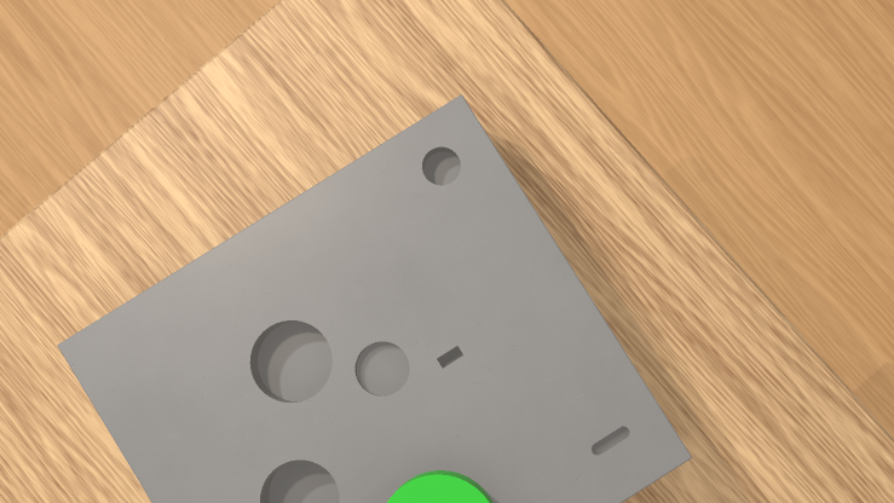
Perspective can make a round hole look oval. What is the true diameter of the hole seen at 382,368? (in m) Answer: 0.024 meters
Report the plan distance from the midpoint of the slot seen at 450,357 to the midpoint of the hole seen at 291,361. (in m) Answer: 0.070 meters
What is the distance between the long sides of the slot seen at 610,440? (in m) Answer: 0.005 meters
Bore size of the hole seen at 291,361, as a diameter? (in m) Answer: 0.036 meters
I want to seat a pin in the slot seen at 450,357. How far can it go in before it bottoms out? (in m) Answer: 0.007 meters
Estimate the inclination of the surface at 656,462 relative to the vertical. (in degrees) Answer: 90 degrees
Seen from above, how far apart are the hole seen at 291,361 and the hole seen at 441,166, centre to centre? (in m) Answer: 0.109 meters
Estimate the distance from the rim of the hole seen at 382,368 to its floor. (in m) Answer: 0.005 meters
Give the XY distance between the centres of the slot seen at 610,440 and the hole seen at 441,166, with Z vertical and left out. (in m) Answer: 0.143 meters
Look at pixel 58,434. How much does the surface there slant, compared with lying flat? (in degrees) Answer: 0 degrees
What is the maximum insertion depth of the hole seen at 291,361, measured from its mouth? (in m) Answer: 0.014 meters
